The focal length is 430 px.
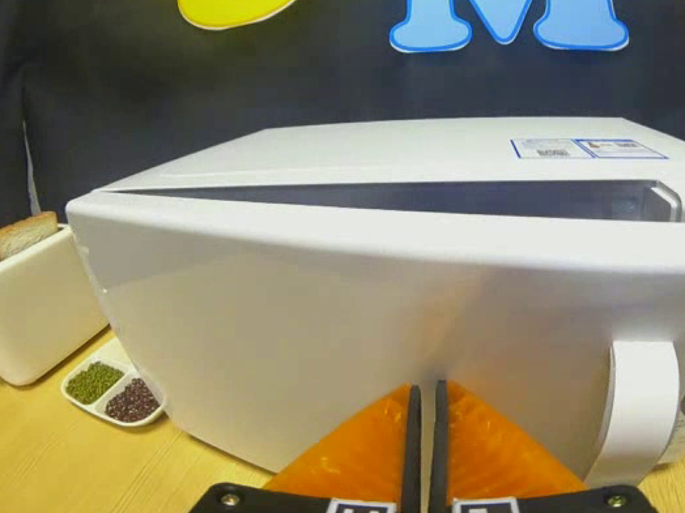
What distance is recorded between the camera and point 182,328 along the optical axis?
8.12 inches

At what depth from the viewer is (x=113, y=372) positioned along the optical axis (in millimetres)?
429

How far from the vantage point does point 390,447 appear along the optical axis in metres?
0.11

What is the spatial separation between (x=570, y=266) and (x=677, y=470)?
26.2 centimetres

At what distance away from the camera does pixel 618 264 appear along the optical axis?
0.320 feet

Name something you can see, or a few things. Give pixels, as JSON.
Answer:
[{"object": "white microwave", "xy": [502, 178]}, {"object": "wooden table", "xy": [32, 477]}, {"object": "handle", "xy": [639, 411]}, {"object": "toaster", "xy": [18, 307]}]

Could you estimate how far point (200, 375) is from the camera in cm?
22.8

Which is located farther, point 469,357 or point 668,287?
point 469,357

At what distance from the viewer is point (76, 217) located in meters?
0.22

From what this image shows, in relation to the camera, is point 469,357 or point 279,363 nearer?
point 469,357

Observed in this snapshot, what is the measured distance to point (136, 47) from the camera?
619 mm

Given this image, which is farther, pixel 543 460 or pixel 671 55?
pixel 671 55

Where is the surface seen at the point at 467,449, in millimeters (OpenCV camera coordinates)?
(30, 61, 102)

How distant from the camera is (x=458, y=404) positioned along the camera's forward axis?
0.414 feet

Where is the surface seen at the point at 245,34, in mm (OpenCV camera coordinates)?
(-172, -385, 574)

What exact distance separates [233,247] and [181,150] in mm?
607

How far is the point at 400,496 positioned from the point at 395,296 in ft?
0.23

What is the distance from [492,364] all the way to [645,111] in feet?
1.83
